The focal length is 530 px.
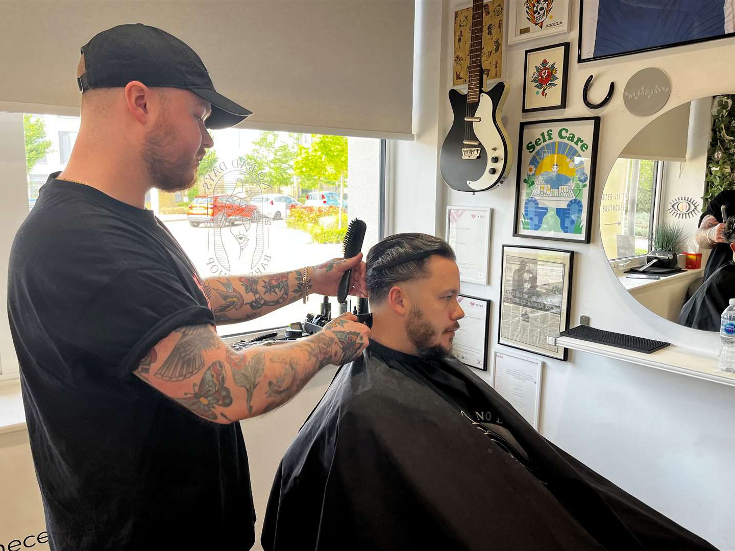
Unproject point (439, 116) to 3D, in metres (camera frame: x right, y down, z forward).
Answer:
(0.35, -0.78, 2.62)

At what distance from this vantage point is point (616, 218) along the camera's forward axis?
2.03m

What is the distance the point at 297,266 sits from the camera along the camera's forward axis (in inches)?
101

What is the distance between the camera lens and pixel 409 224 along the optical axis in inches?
112

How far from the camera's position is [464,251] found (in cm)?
262

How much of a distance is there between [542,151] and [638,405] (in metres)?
1.09

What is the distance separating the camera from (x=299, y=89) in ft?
7.39

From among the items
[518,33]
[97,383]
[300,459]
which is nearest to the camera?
[97,383]

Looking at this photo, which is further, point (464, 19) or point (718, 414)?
point (464, 19)

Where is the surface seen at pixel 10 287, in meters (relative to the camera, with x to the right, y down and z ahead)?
(-0.60, 0.02, 0.89)

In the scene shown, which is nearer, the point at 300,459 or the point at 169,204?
the point at 300,459

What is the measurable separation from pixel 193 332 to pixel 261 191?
1615mm

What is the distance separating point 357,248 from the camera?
56.1 inches

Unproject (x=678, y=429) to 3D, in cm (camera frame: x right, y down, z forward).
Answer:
(114, 56, 194)

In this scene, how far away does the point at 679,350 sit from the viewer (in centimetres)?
187

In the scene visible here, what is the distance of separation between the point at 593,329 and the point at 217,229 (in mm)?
1596

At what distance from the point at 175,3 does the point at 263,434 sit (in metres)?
1.66

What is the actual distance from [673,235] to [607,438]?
853 millimetres

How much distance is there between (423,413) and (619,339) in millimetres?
1072

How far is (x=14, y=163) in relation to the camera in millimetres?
1816

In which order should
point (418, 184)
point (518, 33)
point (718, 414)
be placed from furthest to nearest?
point (418, 184), point (518, 33), point (718, 414)

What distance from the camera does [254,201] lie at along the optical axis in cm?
237

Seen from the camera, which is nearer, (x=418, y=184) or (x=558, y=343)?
(x=558, y=343)
